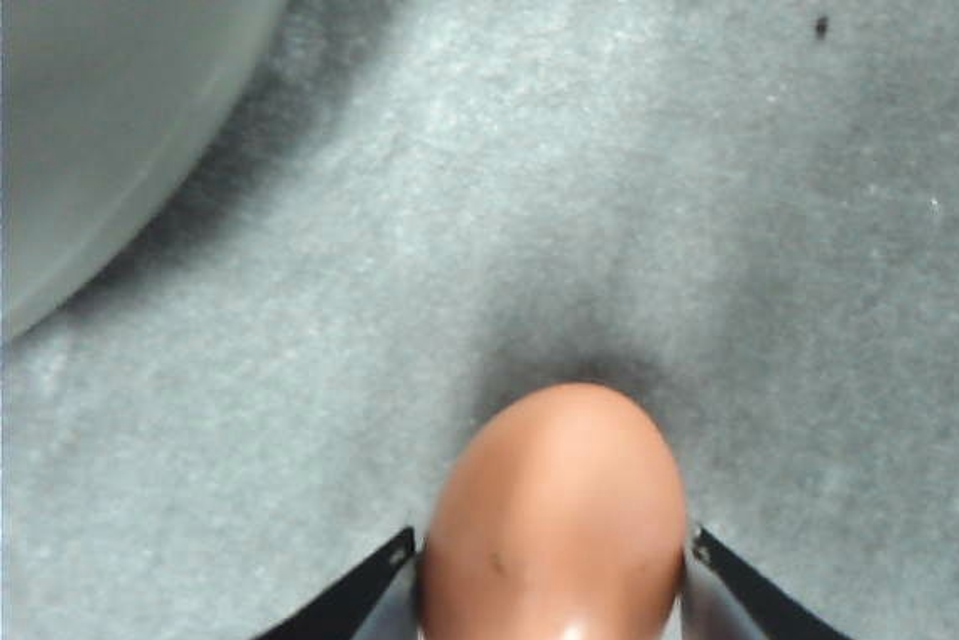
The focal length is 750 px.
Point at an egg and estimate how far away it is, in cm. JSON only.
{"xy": [550, 566], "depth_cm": 10.6}
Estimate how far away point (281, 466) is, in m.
0.153
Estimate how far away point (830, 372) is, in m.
0.148
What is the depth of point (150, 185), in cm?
12.0
